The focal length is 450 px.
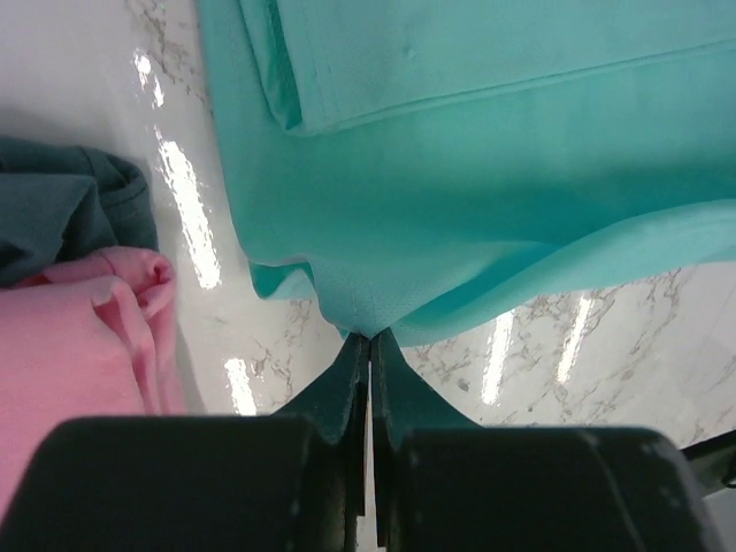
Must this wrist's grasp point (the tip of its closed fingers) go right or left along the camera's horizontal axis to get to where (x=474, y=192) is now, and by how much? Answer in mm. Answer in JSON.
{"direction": "right", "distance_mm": 52}

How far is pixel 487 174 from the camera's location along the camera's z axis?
225 millimetres

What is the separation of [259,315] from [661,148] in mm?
235

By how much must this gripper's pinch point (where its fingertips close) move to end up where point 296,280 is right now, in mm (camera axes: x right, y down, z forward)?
(-34, -18, 58)

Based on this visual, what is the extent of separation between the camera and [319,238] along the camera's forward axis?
20.4 centimetres

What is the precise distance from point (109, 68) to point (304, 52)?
2.65 inches

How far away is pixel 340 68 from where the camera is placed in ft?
0.562

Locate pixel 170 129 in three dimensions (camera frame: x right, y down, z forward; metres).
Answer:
(-0.078, -0.057, 0.171)

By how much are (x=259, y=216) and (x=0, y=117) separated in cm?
9.3

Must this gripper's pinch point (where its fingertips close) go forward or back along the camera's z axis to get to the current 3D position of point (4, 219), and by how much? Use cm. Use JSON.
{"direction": "back", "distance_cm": 1.9}

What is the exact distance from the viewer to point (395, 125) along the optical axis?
0.657 feet

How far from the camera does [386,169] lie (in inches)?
8.18

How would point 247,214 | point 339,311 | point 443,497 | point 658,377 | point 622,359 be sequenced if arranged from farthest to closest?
point 658,377
point 622,359
point 247,214
point 339,311
point 443,497

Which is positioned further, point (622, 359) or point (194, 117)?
point (622, 359)

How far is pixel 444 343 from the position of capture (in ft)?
0.935

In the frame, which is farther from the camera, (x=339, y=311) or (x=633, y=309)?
(x=633, y=309)

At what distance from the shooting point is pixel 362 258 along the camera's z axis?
0.681 ft

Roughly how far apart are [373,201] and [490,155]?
0.209ft

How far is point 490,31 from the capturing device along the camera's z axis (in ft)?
0.612

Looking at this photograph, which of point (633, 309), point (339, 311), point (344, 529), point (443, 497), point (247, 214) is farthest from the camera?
point (633, 309)

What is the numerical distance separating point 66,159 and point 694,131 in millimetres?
300

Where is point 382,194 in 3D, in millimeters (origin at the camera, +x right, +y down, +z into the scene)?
(4, -39, 211)

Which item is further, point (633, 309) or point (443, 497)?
point (633, 309)

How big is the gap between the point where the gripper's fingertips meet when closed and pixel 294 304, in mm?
93

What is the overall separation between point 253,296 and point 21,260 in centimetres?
10.2

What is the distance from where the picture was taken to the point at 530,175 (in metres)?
0.232

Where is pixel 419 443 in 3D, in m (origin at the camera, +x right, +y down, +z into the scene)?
(0.003, 0.012, 0.034)
